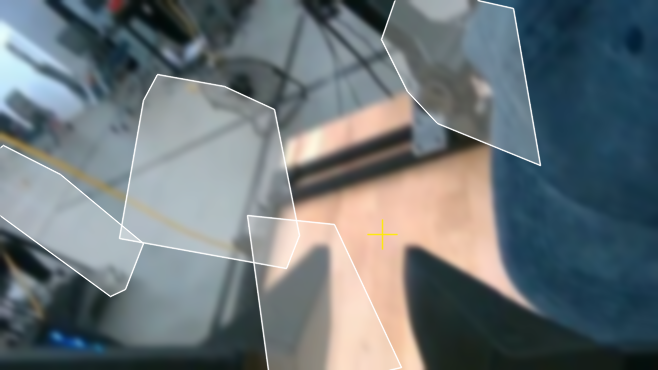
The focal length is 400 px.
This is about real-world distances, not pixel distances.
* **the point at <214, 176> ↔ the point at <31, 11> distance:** 3.92 m
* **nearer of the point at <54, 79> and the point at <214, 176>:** The point at <214, 176>
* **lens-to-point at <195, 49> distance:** 4.42 m
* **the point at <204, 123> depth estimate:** 3.53 m
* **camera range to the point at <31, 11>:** 4.72 m
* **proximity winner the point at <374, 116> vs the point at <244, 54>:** The point at <374, 116>
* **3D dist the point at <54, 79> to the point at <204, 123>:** 3.04 m
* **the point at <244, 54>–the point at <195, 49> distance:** 0.83 m
